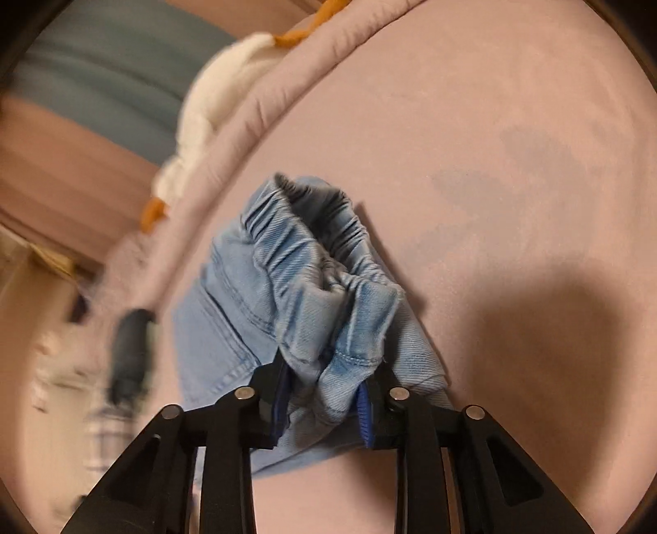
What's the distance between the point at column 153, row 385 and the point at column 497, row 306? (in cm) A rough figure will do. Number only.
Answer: 63
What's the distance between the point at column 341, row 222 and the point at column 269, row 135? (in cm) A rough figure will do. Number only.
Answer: 33
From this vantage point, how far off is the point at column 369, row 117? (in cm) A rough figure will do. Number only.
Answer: 17
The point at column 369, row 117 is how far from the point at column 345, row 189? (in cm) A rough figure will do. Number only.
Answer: 7
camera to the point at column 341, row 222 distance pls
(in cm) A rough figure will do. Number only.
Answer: 14
